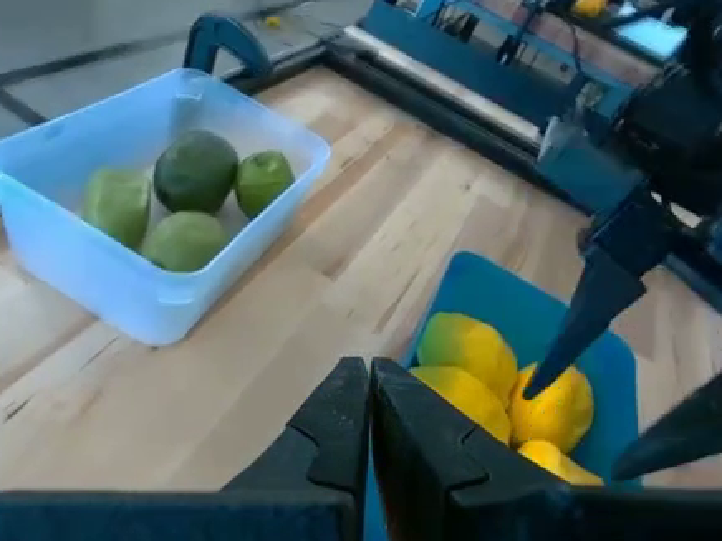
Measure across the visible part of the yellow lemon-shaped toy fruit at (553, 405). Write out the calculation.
True size ≈ 4.8 cm
Edges: (511, 397), (592, 414)
Size in pixels = √((592 - 511)² + (414 - 397)²) = 83 px
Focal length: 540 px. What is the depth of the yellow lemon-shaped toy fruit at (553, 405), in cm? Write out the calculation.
Distance from the camera = focal length × true size / size in pixels = 540 × 4.8 / 83 = 31.2 cm
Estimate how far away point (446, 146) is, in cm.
60.6
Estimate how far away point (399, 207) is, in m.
0.483
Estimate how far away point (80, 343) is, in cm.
28.2
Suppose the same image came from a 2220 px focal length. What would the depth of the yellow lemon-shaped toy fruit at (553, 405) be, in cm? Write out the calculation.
Distance from the camera = focal length × true size / size in pixels = 2220 × 4.8 / 83 = 128.4 cm
